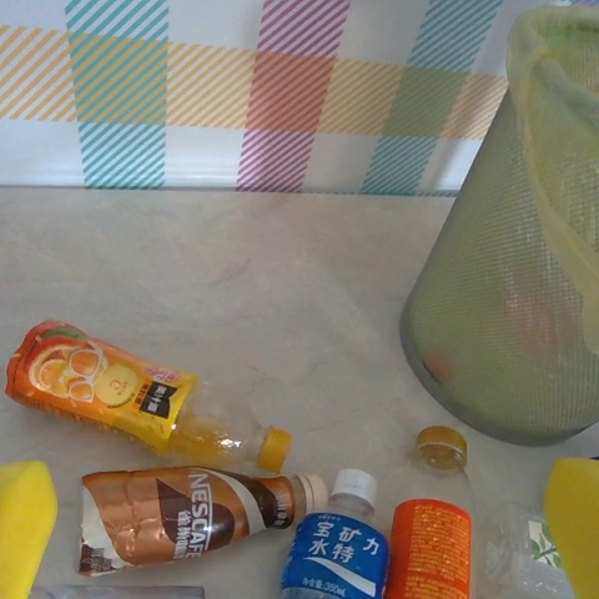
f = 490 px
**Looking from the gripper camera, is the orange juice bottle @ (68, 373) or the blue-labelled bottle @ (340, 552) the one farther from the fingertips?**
the orange juice bottle

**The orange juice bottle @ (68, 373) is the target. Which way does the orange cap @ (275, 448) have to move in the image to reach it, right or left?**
left

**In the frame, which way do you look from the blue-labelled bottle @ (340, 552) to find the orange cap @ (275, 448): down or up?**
up

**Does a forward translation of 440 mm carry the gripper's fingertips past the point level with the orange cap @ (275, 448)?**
yes

